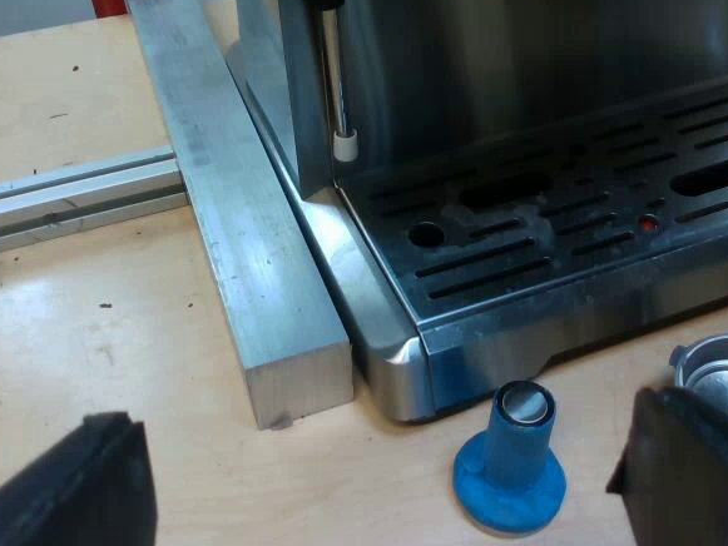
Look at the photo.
The metal bar @ <258, 266> appears at a camera distance of 0.39 m.
Measured in 3D, the distance from the table @ <63, 316> to the metal bar @ <258, 266> is 0.13 m.
The extra depth of the table @ <63, 316> over the steam wand @ <333, 77> is 0.06 m.
The steam wand @ <333, 77> lies at a distance from the tamper @ <511, 462> of about 0.20 m.
Between the surface at <14, 323> and the tamper @ <511, 462>, the one that lies farther from the camera is the surface at <14, 323>.
The surface at <470, 521> has a depth from the camera of 0.34 m.
